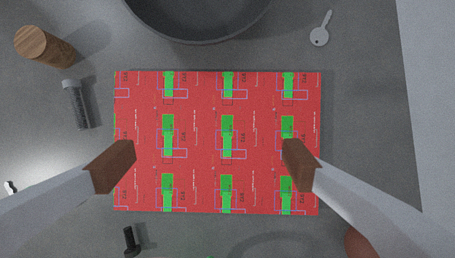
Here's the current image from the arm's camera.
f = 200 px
To face the key seen at <320, 33> head-on, the hand should translate 5 in right and 3 in up.
The lateral correction needed for the bolt seen at <76, 102> is to the left.
The point at <345, 37> is positioned to the gripper's right.
For the TCP to aim directly at the cylinder, the required in-plane correction is 7 in left and 2 in up.
The hand-frame displacement from the fingertips to the bolt seen at <130, 243> is 4 in left, 6 in down and 3 in forward.
The TCP must translate sideways to align with the point at <23, 178>, by 10 in left.
Looking down the gripper's axis, the fingertips are behind the point at <345, 37> by 6 in.
